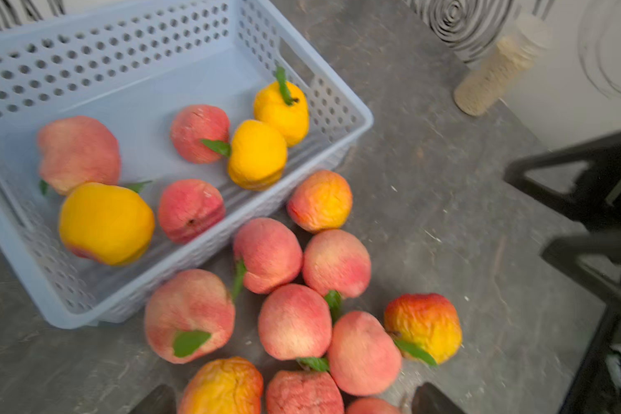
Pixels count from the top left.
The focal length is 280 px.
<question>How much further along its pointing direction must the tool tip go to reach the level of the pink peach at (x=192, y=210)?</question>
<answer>18.1 cm or so.</answer>
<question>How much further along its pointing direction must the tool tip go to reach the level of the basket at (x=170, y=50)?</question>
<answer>35.7 cm or so.</answer>
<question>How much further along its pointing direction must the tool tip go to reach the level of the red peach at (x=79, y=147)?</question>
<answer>19.3 cm or so.</answer>
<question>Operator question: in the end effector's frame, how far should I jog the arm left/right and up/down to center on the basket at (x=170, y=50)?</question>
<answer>To center the basket at (x=170, y=50) on the tool axis, the gripper moves 15.7 cm to the left and 12.8 cm up.</answer>
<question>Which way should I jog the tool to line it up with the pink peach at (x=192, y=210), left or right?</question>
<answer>Left, as far as I can tell.</answer>
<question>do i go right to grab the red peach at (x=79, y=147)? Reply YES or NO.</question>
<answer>NO</answer>
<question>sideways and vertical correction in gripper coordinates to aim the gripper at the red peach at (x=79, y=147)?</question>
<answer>The gripper should go 19.1 cm to the left and 4.4 cm up.</answer>
